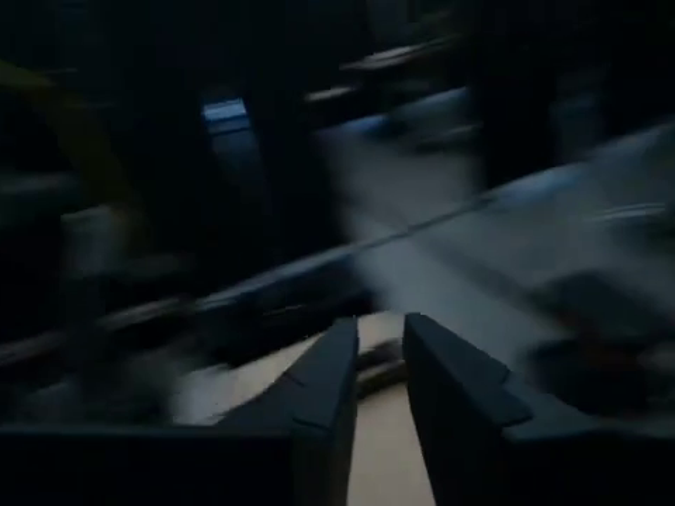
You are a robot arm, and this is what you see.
From where this photo was taken, how far away is the point at 512,390, in centimeters? Use a full sentence.
The camera is separated from the point at 512,390 by 7 cm.
I want to know how far the point at 463,381 is from the camera. (Unit: centimeters) Use a full sentence.
The camera depth at the point at 463,381 is 7 cm.
What's the distance from my viewpoint to the point at 204,62, in centimeters? Use a full sentence.
From the viewpoint of this photo, the point at 204,62 is 184 cm away.
The point at 190,85 and the point at 525,412: which is further from the camera? Use a full sentence.
Depth comparison of the point at 190,85 and the point at 525,412: the farther is the point at 190,85.
depth of the point at 667,127
(Unit: centimeters) Use a full sentence.
Along the camera's viewing axis, the point at 667,127 is 232 cm out.
the depth at the point at 194,78, in centimeters? Use a full sentence.
The photo places the point at 194,78 at a depth of 184 cm.
